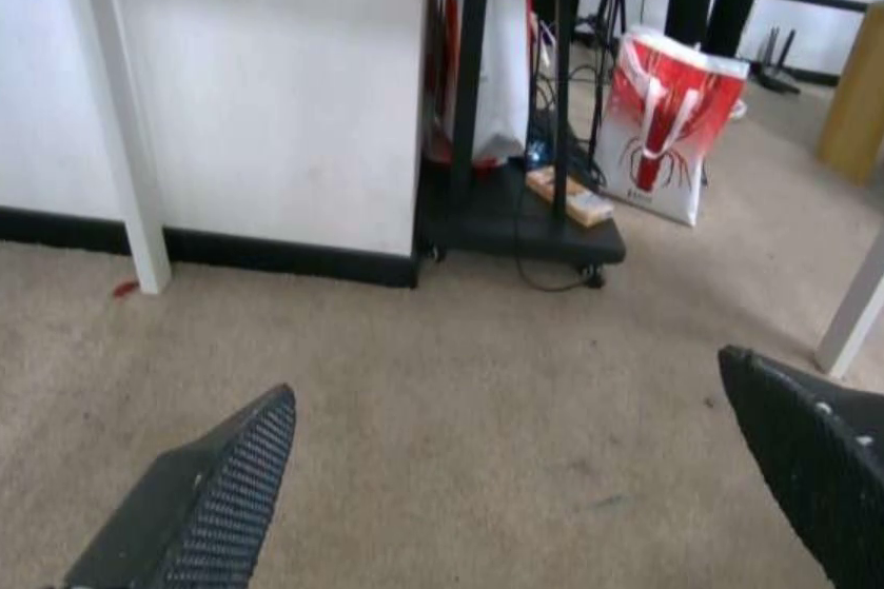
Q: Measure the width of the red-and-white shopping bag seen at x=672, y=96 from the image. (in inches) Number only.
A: 9.9
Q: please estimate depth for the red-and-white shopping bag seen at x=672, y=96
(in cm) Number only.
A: 117.4
